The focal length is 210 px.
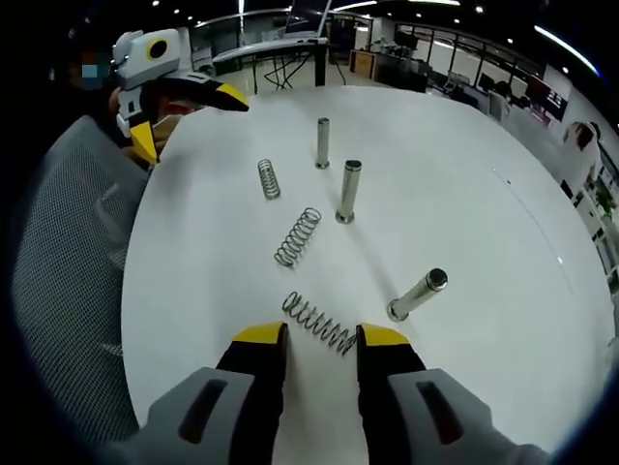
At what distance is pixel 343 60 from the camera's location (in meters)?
4.079

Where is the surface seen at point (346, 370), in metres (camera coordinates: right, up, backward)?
(0.019, -0.085, -0.109)

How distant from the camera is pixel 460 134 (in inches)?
13.48

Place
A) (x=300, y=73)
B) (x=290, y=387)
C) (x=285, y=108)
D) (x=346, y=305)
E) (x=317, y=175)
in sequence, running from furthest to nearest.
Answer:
(x=300, y=73), (x=285, y=108), (x=317, y=175), (x=346, y=305), (x=290, y=387)

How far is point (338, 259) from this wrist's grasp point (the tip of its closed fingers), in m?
0.056

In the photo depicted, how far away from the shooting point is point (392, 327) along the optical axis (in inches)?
4.91

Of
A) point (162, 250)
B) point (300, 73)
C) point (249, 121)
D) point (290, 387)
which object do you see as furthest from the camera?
point (300, 73)

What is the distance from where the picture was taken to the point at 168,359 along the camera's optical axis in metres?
0.102

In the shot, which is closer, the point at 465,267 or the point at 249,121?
the point at 465,267

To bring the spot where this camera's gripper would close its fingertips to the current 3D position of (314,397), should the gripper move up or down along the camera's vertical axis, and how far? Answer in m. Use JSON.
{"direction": "down", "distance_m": 0.038}

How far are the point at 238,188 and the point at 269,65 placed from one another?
15.511 ft

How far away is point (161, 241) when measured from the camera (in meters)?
0.163

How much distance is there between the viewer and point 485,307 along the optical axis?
0.127 metres

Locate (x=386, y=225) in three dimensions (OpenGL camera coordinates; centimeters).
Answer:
(6.3, 1.0, -17.8)

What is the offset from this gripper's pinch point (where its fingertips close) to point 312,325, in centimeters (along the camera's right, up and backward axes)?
(-0.6, 0.3, -0.2)

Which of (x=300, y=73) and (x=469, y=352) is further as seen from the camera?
(x=300, y=73)

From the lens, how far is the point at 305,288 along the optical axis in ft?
0.469

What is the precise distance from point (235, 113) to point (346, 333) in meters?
0.433

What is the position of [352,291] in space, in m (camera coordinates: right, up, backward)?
(0.026, -0.039, -0.142)

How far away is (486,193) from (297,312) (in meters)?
0.297

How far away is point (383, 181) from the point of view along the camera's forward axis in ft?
0.701

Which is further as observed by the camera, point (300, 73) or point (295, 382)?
point (300, 73)

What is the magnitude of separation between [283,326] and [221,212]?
13.0 cm

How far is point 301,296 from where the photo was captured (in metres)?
0.139

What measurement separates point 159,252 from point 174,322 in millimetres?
75

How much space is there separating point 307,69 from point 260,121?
4.617 meters

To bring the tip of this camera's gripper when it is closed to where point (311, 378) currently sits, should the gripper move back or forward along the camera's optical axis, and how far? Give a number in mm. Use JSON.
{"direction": "back", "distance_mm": 19}
